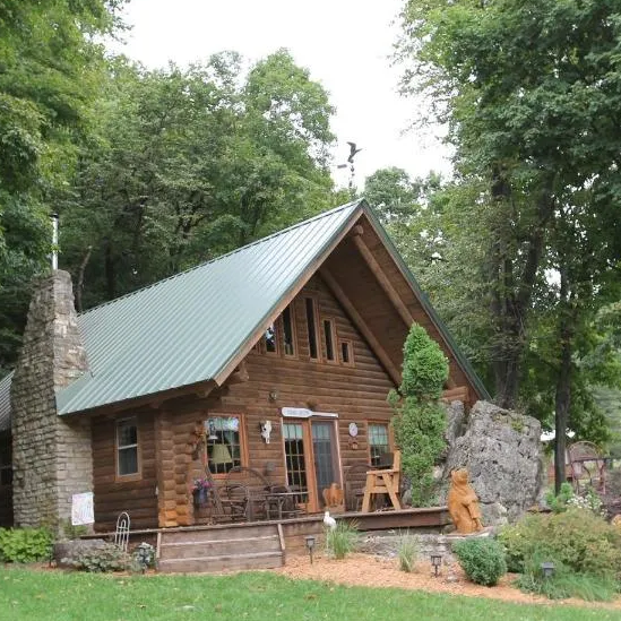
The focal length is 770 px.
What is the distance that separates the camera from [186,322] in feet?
49.3

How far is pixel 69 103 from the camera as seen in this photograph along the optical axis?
17.2 meters

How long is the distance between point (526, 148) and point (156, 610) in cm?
1395

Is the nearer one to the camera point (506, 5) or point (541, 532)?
point (541, 532)

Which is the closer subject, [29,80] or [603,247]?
[29,80]

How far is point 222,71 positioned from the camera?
34.5 m

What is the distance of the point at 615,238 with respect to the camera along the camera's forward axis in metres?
20.7

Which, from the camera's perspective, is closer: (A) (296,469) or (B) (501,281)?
(A) (296,469)

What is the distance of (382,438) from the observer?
60.4 feet

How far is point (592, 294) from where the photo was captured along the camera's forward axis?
22.7m

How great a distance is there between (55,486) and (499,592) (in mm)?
8398

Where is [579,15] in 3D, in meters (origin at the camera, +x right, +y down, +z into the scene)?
(5.95, -6.53, 17.25)

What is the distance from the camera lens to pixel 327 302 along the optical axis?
17788 mm

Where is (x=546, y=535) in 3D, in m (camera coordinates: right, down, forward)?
(3.16, 3.01, 10.33)

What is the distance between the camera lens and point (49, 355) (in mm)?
15445

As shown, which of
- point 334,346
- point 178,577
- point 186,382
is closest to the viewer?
point 178,577

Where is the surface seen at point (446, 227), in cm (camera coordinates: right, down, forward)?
(422, -257, 2414)

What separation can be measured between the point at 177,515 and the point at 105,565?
1.80 metres

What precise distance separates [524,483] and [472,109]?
37.1 feet

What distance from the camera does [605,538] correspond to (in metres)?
10.2

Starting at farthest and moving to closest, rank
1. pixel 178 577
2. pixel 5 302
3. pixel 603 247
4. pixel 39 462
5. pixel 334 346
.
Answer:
1. pixel 5 302
2. pixel 603 247
3. pixel 334 346
4. pixel 39 462
5. pixel 178 577

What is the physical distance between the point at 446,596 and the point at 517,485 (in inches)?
233

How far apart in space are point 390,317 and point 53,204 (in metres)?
15.8
